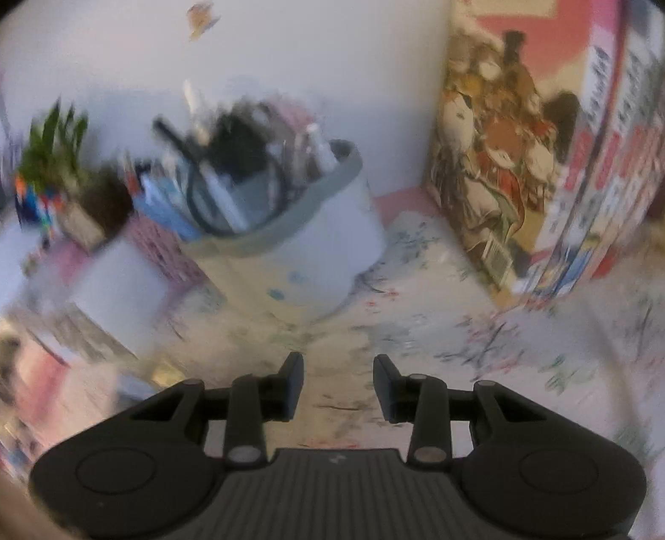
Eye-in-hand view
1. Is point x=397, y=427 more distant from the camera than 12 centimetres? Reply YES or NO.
YES
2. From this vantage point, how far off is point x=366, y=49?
I'd estimate 21.8 centimetres.
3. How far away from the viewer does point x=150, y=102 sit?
24.7 centimetres or so.
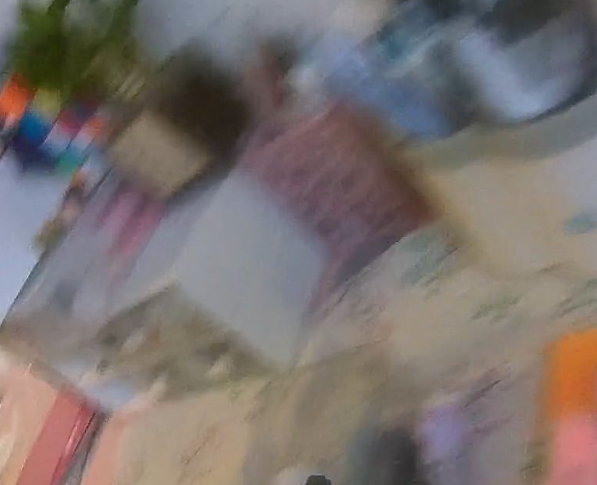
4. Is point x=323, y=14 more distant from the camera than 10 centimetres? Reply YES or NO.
YES
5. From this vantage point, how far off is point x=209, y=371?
I'd estimate 37.3 centimetres.
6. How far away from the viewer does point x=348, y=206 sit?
37.0 centimetres or so.
